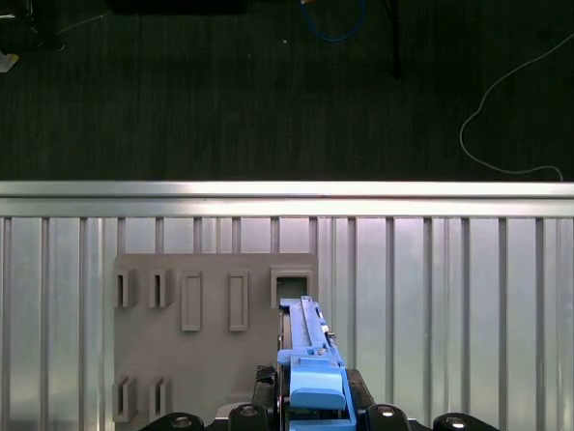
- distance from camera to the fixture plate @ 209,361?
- about 0.38m
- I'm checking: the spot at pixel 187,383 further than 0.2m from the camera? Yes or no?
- yes
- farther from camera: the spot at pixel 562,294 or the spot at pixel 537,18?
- the spot at pixel 537,18
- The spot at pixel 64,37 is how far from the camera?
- about 1.22m
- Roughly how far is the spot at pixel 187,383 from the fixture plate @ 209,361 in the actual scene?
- about 0.03m
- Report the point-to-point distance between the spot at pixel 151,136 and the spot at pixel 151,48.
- about 0.28m
